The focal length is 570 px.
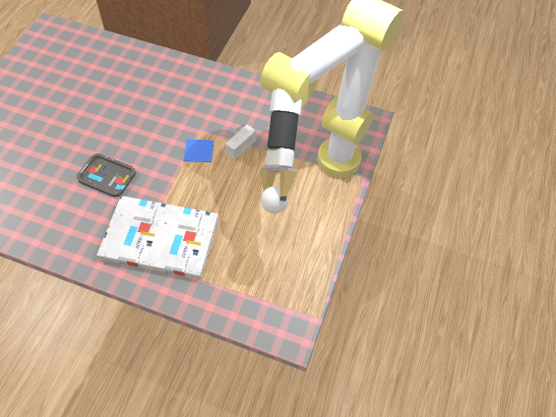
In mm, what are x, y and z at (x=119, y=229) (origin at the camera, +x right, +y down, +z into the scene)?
(-364, 49, 1308)

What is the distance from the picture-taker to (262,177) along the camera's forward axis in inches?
47.82

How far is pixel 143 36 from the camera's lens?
100.88 inches

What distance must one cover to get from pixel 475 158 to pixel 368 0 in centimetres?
145.6

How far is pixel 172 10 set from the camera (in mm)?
2369

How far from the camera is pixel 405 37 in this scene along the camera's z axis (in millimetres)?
2750

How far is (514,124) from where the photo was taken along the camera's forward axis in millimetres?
2480

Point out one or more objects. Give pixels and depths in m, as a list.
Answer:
- ball (273,201): 1.156 m
- block (240,142): 1.427 m
- tray (106,175): 1.407 m
- tile (199,150): 1.458 m

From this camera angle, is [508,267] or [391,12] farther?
[508,267]

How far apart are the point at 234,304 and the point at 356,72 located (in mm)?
554

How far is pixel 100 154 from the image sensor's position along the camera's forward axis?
1.43 m

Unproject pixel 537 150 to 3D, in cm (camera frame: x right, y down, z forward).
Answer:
(108.0, -23.9, 240.7)

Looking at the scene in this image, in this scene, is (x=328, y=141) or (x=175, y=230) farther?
(x=328, y=141)

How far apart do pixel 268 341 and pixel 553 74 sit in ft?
7.00

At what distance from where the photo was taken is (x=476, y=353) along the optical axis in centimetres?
193.4

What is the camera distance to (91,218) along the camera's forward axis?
1.34 m

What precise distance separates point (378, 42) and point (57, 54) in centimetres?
99.7

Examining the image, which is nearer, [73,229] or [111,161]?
[73,229]
